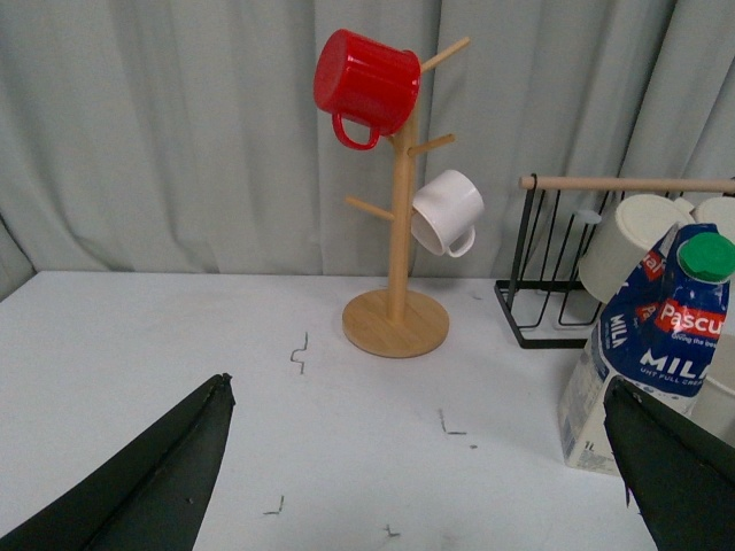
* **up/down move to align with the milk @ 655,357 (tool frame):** Down 11.8 cm.
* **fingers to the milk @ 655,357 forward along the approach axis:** 15.1 cm.
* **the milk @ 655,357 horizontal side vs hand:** Right.
